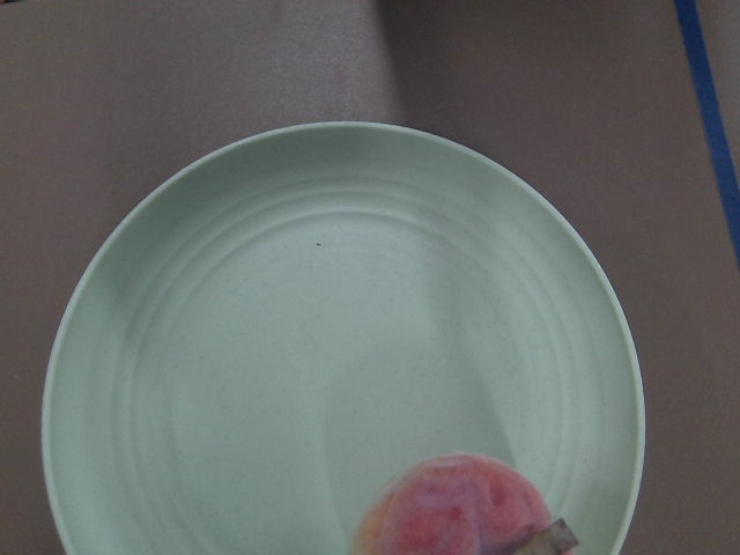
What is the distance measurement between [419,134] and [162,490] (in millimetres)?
177

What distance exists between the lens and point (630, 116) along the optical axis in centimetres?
25.4

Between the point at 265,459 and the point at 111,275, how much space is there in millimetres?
97

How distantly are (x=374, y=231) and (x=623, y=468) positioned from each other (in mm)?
137

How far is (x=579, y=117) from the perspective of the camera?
0.253 meters

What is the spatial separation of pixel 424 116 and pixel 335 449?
0.156 meters

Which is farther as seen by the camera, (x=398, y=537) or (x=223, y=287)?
(x=223, y=287)

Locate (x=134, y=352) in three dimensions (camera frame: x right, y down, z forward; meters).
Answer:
(-0.096, 0.031, 0.217)

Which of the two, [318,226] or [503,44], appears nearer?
[318,226]

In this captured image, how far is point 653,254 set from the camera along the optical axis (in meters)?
0.244

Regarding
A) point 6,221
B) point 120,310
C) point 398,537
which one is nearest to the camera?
point 398,537

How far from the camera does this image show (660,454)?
0.758 ft

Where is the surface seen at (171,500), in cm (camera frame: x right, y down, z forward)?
(-8.0, 9.0, 21.4)

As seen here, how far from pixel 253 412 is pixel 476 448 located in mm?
95

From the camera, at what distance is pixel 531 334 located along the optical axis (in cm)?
22.9

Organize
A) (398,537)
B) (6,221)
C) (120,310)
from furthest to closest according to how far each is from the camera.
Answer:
1. (6,221)
2. (120,310)
3. (398,537)

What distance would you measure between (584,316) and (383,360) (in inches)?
3.36

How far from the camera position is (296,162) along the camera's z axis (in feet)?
0.733

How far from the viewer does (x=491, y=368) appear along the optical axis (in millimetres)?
230

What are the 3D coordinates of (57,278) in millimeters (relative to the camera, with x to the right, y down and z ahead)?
(-138, 1, 235)

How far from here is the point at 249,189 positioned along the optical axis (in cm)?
22.5

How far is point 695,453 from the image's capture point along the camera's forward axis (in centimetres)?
23.1
